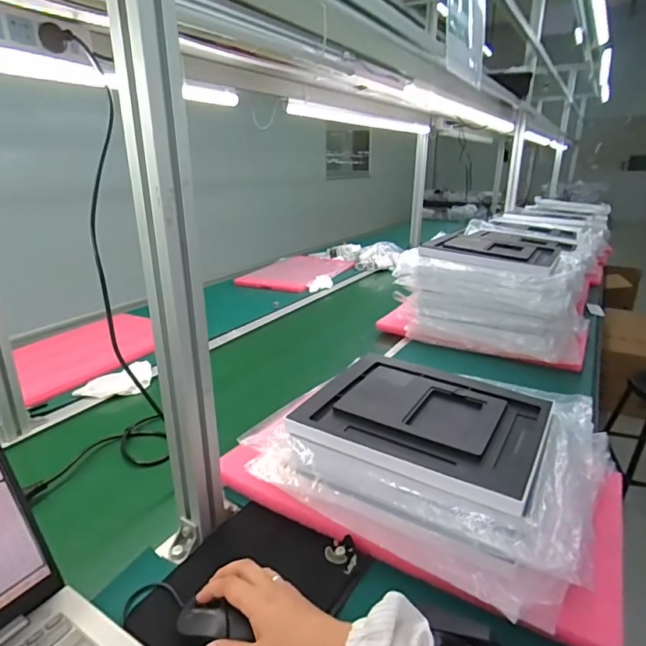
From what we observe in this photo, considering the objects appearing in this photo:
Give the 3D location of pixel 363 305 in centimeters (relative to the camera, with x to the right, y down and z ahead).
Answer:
(13.8, -5.9, 153.8)

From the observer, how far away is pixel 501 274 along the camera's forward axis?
3.314 feet

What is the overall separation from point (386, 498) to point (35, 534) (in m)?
0.380

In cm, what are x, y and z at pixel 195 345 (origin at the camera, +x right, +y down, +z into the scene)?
(-13.3, 2.3, 47.5)

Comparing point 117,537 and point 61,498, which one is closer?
point 117,537

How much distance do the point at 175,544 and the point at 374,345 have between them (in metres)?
0.817

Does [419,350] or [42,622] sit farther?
[419,350]

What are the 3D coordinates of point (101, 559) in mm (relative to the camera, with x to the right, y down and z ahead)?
(-251, 268, 516)

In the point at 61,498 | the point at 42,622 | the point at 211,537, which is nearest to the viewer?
the point at 42,622

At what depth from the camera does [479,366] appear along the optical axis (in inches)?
42.36

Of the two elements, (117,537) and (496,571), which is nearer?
(496,571)

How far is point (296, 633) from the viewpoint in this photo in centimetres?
38.8

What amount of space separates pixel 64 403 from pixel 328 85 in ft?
3.105

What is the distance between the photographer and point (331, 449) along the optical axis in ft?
1.931

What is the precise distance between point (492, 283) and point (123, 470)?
821 mm

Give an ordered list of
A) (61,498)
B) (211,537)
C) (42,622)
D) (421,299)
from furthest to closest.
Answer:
(421,299) > (61,498) > (211,537) > (42,622)

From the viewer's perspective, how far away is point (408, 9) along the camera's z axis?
6.694 feet

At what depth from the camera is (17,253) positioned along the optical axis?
0.737m

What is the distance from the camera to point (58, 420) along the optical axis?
0.848 m

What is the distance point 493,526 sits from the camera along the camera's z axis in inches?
18.61

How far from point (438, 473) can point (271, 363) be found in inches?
22.47

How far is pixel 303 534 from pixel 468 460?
221 millimetres

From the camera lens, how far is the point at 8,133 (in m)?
0.687
